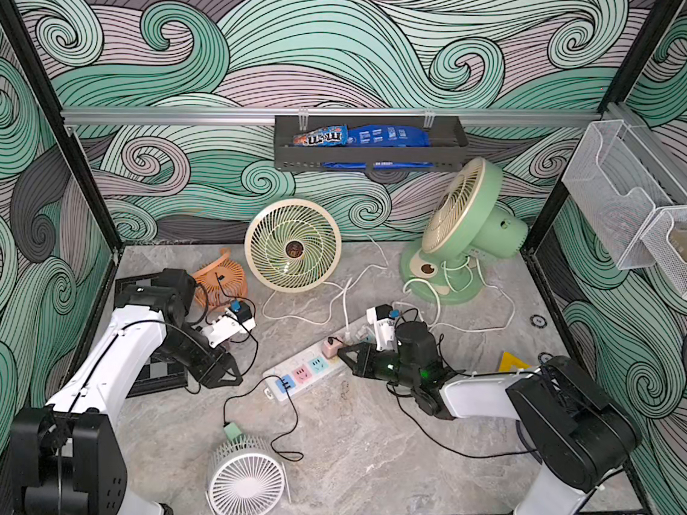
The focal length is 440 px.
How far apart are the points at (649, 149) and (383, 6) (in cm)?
56.1
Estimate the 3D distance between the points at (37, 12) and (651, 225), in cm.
116.2
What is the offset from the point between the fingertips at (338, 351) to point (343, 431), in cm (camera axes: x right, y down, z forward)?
0.8, 15.9, -2.7
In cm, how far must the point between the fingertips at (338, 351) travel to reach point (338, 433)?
16.5
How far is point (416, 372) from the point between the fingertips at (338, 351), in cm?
21.5
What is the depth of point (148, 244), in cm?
126.3
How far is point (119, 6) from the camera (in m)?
0.817
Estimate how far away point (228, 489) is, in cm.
73.0
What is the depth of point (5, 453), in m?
0.823
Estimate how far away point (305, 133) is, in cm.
95.4
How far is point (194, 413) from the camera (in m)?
0.912
